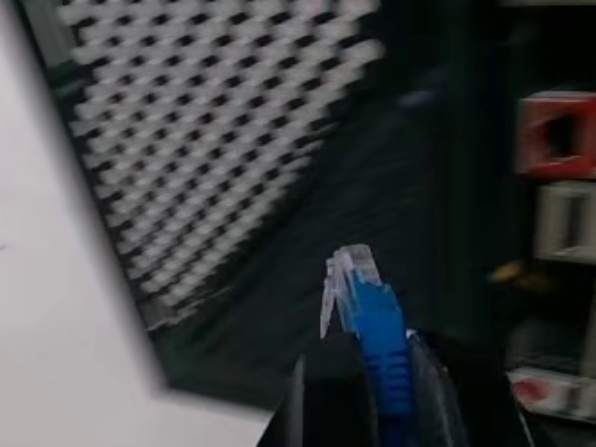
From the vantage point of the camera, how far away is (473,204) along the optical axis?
17.7 cm

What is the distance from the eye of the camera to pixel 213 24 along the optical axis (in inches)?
6.94

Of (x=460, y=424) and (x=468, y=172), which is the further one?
(x=468, y=172)

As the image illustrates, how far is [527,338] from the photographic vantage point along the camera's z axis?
0.195 metres

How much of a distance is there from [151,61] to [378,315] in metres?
0.119

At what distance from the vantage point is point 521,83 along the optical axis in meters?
0.156

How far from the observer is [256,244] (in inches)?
8.48

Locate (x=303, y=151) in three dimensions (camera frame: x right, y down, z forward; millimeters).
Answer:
(1, -19, 188)

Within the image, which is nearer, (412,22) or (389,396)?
(389,396)

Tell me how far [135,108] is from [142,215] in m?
0.040

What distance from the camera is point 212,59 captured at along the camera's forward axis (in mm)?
183

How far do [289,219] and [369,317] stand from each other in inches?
4.29

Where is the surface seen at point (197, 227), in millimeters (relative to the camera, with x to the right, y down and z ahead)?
(-31, 2, 222)

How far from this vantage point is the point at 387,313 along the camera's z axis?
0.320ft

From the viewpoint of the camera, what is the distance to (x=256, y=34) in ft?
0.569

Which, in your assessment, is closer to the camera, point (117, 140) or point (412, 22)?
point (412, 22)

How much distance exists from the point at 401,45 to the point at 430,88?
12mm
